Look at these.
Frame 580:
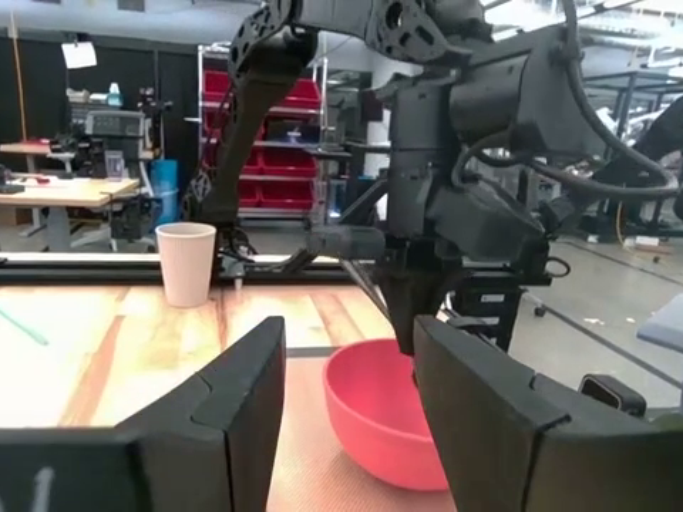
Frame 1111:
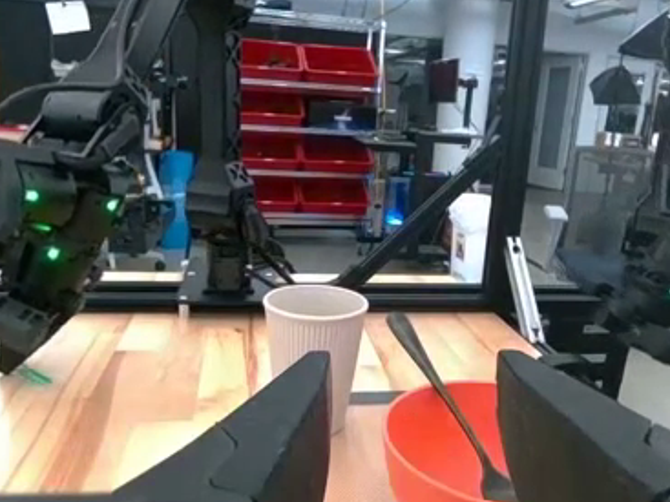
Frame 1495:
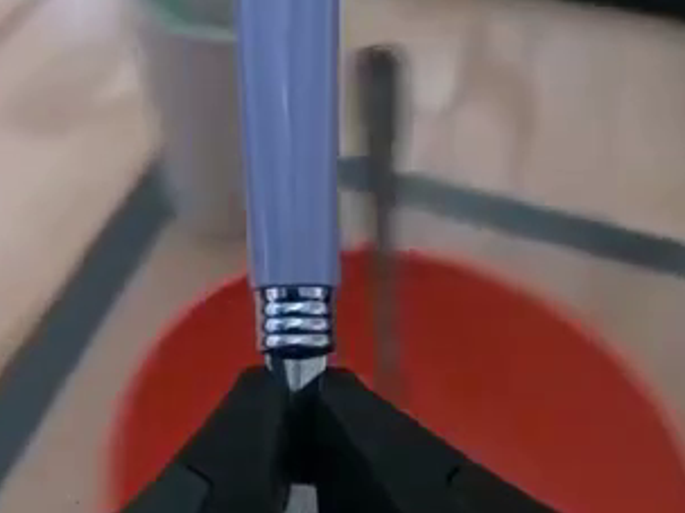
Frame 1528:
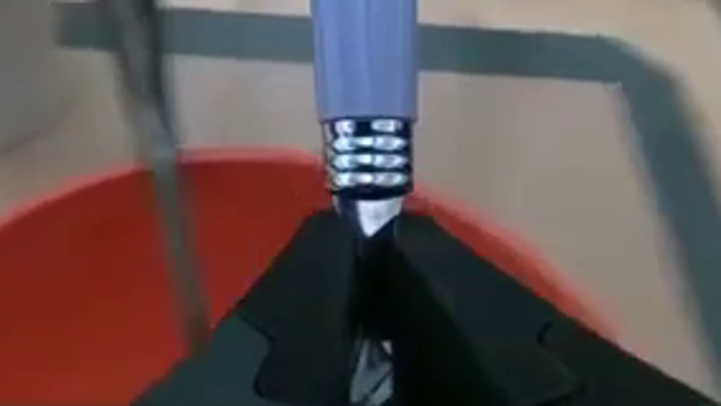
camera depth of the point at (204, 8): 0.306 meters
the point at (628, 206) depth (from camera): 0.272 meters
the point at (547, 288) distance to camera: 0.161 meters
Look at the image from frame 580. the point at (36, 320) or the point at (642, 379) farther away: the point at (642, 379)
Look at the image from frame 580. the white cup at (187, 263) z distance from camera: 0.619 meters
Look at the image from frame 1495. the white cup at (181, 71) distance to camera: 0.263 meters
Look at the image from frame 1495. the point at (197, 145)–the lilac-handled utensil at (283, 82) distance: 0.193 meters
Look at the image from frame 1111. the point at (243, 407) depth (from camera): 0.082 meters
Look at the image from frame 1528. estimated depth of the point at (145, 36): 0.167 meters
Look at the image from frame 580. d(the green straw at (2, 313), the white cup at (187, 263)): 0.244 meters
